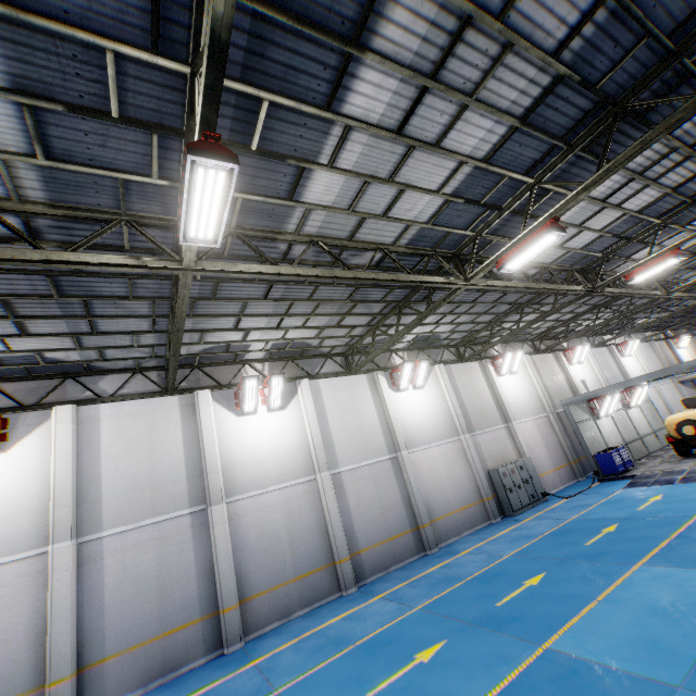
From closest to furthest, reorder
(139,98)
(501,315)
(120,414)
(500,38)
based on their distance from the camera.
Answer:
(139,98) < (500,38) < (120,414) < (501,315)

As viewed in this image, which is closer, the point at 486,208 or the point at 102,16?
the point at 102,16

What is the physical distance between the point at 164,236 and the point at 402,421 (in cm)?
1276

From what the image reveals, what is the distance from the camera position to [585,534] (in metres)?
11.5

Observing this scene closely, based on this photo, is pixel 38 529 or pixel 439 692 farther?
pixel 38 529

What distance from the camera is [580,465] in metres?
20.7

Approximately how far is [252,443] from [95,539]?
5.17 metres

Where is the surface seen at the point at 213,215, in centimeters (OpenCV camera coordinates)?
(-192, -189, 498)

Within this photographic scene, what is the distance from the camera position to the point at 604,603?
23.9ft

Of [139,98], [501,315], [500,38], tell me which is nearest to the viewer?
[139,98]

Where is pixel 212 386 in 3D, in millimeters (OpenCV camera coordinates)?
(-5146, 1467, 13227)

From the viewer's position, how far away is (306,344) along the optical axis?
47.5ft

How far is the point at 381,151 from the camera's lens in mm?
6559

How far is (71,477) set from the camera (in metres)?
10.1

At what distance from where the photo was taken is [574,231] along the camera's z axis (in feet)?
37.6

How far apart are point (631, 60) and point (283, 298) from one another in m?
9.01

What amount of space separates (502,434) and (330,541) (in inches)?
452

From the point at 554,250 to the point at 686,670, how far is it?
11243 millimetres

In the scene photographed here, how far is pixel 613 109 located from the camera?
696 cm

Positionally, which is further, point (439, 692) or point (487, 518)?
point (487, 518)

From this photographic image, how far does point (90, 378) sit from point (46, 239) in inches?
264

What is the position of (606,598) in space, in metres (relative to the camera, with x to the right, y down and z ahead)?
(5.51, 5.35, 7.43)

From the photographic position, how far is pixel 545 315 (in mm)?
15945
